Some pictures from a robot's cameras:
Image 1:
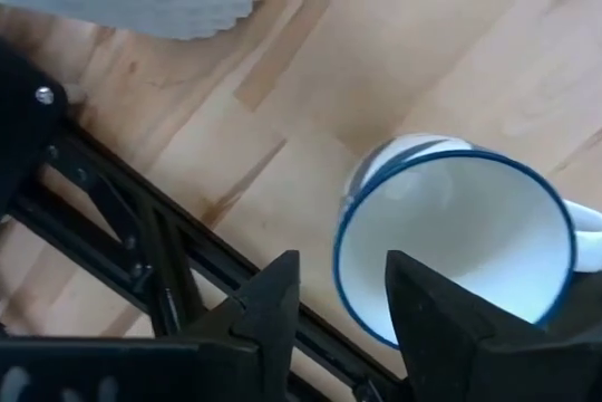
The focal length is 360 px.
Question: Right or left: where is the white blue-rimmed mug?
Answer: right

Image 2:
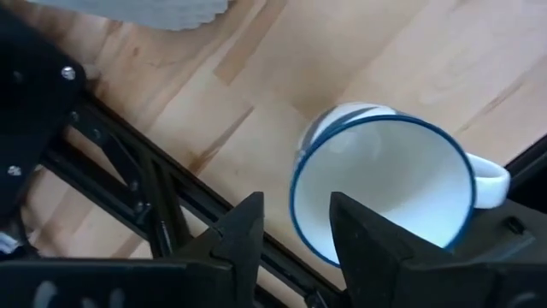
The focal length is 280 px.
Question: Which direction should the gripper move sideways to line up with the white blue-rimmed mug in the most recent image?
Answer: right

